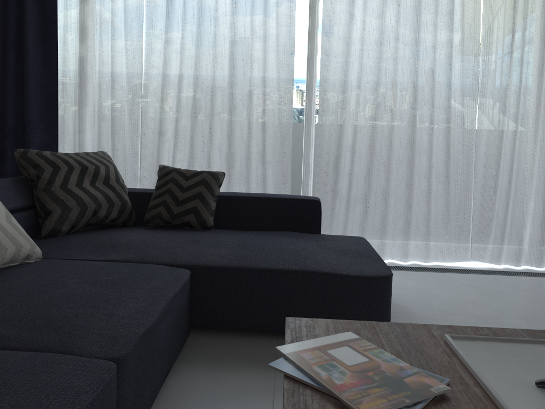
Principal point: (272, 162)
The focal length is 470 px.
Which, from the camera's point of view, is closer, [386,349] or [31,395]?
[31,395]

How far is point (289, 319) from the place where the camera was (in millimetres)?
1276

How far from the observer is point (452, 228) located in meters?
3.34

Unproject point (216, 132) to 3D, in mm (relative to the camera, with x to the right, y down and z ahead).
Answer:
(-408, -217, 3449)

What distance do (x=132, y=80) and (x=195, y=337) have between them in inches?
83.5

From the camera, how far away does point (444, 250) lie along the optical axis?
3.35 metres

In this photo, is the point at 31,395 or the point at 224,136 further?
the point at 224,136

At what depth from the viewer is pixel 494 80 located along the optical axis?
3.33m

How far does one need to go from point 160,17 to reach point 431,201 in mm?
2367

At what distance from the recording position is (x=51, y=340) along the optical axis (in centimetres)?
117

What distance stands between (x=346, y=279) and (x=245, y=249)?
0.50 metres

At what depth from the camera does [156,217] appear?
2.60 meters

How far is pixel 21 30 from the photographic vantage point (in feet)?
11.3

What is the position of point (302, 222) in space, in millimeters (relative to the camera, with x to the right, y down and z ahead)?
(175, 357, 2781)

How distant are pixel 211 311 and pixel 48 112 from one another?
223 centimetres

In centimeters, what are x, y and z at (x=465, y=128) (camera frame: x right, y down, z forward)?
(136, -24, 331)

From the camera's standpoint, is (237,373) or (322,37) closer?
(237,373)

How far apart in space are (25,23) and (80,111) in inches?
28.4

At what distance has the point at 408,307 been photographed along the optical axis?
7.95ft

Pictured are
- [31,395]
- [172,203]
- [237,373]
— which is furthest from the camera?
[172,203]

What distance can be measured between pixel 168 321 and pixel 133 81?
2317 millimetres

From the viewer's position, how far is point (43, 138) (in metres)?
3.43

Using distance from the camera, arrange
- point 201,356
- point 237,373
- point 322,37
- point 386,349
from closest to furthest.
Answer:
point 386,349, point 237,373, point 201,356, point 322,37
